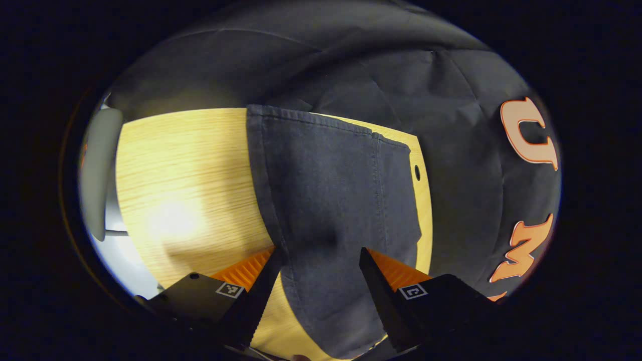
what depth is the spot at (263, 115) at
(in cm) 15.8
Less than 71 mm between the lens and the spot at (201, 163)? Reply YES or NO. NO
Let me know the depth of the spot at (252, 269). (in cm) 9.6
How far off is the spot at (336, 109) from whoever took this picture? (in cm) 71.7
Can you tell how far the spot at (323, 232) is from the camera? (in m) 0.197
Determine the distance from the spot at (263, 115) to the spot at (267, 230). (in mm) 144
